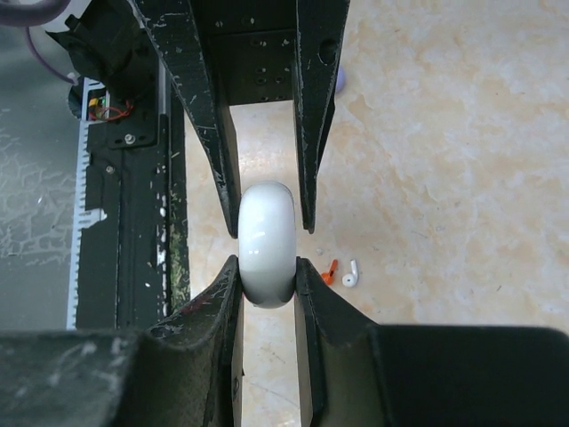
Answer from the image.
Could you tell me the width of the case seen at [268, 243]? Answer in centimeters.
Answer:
That'd be about 2 cm.
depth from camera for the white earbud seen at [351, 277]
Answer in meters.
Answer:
Depth: 0.40 m.
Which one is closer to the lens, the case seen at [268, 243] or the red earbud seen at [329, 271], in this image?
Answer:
The case is nearer the lens.
